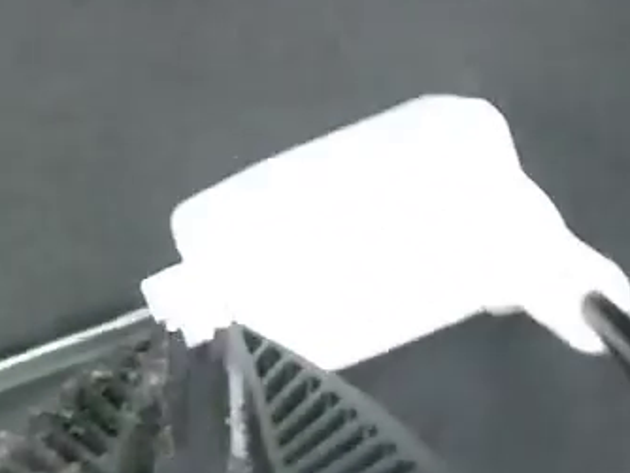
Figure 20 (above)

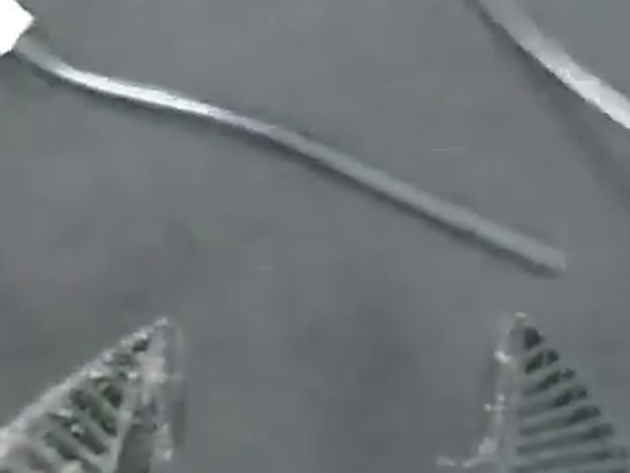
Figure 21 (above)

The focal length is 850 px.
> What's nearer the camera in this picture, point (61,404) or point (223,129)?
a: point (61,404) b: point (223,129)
a
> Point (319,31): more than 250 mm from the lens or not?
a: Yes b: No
b
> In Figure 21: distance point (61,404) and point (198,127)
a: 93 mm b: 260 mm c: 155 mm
a
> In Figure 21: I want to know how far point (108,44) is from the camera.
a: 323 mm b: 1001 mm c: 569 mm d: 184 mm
d
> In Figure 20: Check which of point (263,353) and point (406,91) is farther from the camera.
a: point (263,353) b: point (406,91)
b
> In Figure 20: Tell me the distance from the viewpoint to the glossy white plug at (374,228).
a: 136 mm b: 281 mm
a
